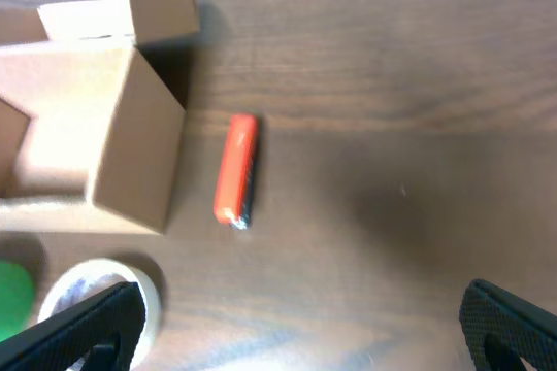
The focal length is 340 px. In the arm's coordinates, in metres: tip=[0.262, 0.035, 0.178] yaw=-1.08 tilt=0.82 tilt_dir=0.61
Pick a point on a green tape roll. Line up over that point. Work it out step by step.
Green tape roll: at (4, 293)
Spot straight below the gripper: (330, 314)
Gap right in the image: about -0.271 m
Gap up in the image: about 0.015 m
Image right, in the arm's axes = (cos(yaw), sin(yaw)) = (cos(-1.08), sin(-1.08)) = (0.471, -0.882)
Image up, in the arm's axes = (-sin(yaw), cos(yaw)) = (0.882, 0.471)
Move = gap right * image right + gap up * image up = -0.271 * (0.471, -0.882) + 0.015 * (0.882, 0.471) = (-0.114, 0.246) m
Target = tip + move = (0.262, 0.035) + (-0.114, 0.246) = (0.148, 0.281) m
Length of the move = sqrt((-0.114)^2 + 0.246^2) = 0.271 m
Already lined up (within 0.02 m)? 0.271 >= 0.02, so no
